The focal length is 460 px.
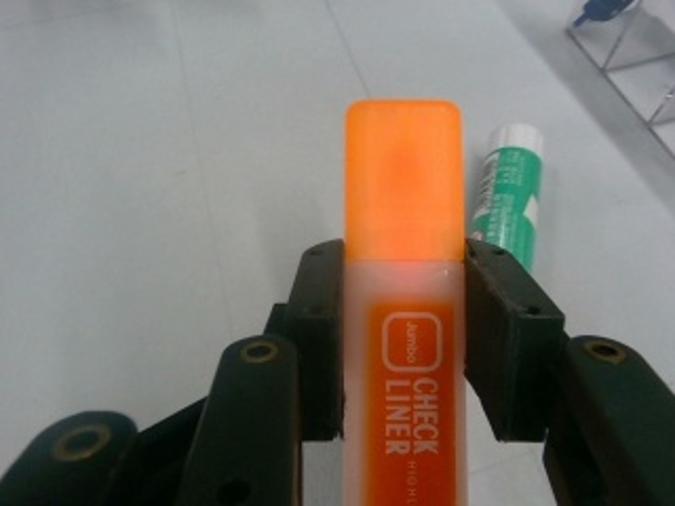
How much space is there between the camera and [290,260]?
196 millimetres

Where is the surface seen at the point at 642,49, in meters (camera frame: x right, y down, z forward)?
(0.152, -0.101, 0.218)

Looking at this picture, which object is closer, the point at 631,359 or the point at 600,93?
the point at 631,359

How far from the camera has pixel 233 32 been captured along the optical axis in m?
0.271

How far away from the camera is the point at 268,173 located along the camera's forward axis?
0.219 m

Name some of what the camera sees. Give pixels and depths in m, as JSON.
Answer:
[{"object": "desk", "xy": [127, 211], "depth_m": 0.213}]

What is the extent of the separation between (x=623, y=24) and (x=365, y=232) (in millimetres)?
228

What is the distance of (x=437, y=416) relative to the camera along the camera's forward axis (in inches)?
3.09

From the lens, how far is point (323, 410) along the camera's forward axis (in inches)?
2.88

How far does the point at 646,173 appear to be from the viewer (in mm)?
208

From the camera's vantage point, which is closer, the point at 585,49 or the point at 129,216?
the point at 129,216

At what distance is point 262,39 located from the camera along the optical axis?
0.877 feet

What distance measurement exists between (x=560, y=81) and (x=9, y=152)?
0.285 meters

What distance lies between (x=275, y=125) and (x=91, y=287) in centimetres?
11.3

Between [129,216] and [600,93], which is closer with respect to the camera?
[129,216]

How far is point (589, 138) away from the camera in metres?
0.220

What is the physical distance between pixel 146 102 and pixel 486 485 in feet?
0.781

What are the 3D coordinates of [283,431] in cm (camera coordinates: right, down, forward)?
(-0.6, 2.1, 5.4)
